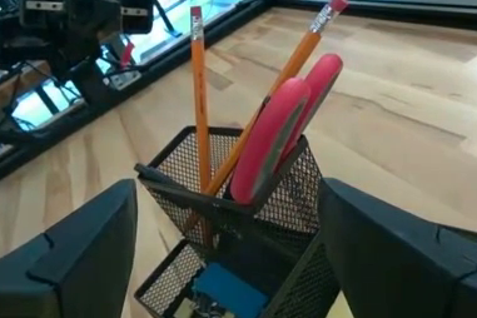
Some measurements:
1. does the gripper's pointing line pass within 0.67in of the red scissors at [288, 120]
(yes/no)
No
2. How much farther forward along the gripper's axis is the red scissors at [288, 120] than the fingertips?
7cm
